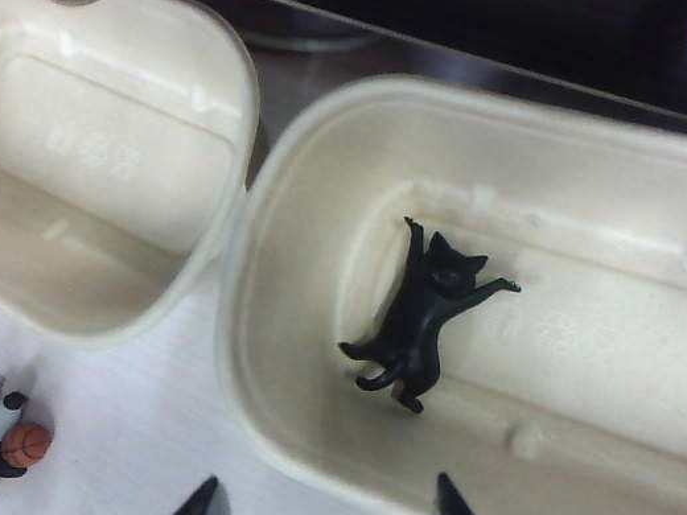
The gripper tips — how far from the orange ball at pixel x=27, y=445 in mm? A rough figure will do.
=> 188 millimeters
The gripper tips — how far from the black doll at pixel x=423, y=317 in mm? A rough figure will do.
=> 100 millimeters
